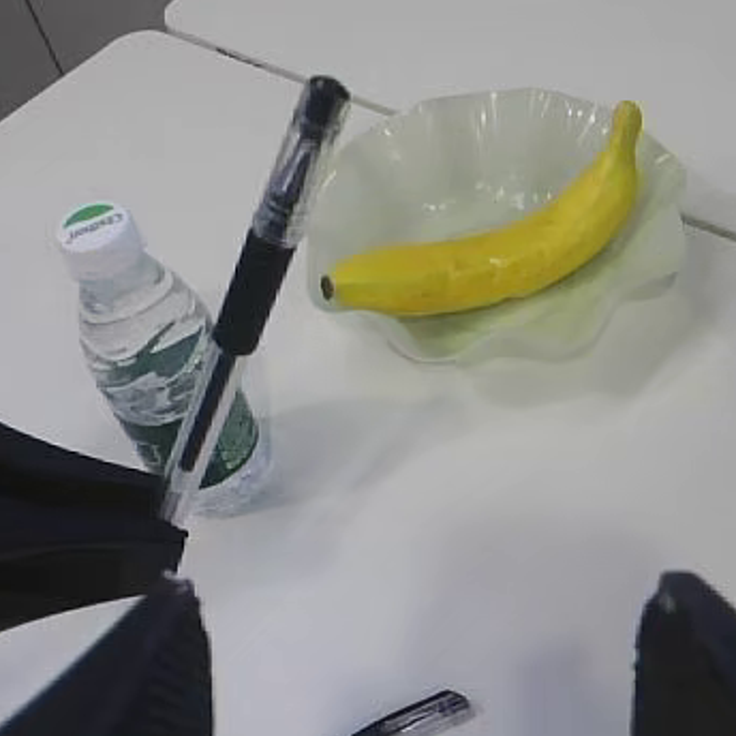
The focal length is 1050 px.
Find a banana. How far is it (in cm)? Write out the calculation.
Position in the image: (486, 242)
Endpoints: (377, 311), (635, 168)
Size in the image = √((635 − 377)² + (311 − 168)²) = 295 px
Real size ≈ 16.6 cm
Depth = focal length × real size ÷ size in the image = 1050 × 16.6 ÷ 295 = 59.1 cm
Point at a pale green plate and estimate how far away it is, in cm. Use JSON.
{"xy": [465, 127], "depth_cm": 65.9}
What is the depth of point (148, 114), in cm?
80.0
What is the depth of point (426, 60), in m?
0.792
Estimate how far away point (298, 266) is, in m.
0.663
